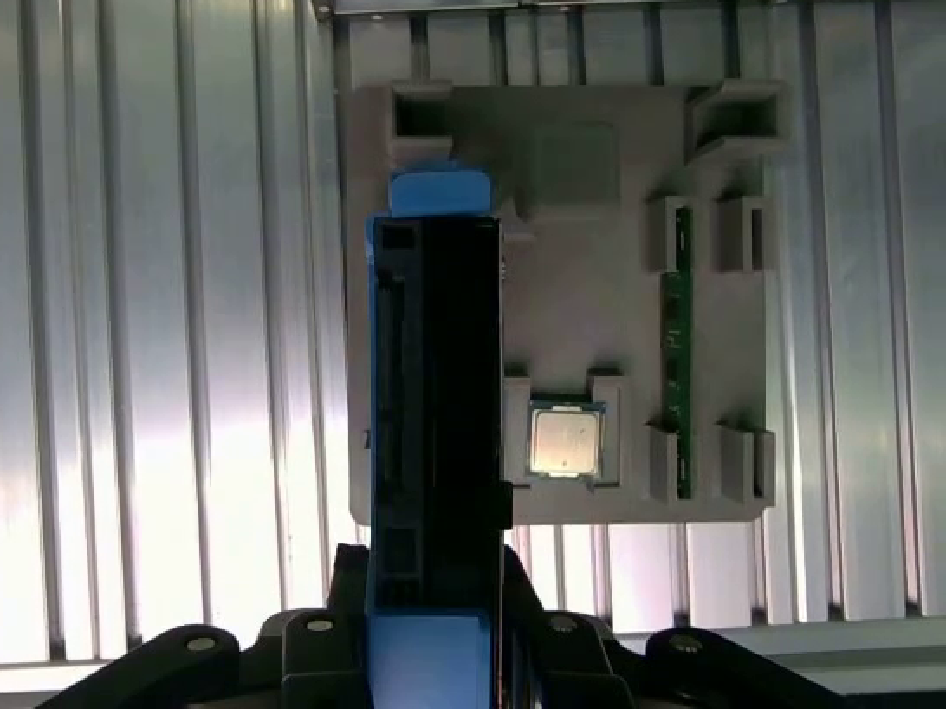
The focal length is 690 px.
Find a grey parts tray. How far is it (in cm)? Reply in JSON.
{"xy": [631, 380], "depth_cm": 33.9}
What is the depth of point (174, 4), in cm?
34.4
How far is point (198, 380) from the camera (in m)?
0.346
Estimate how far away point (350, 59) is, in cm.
34.5
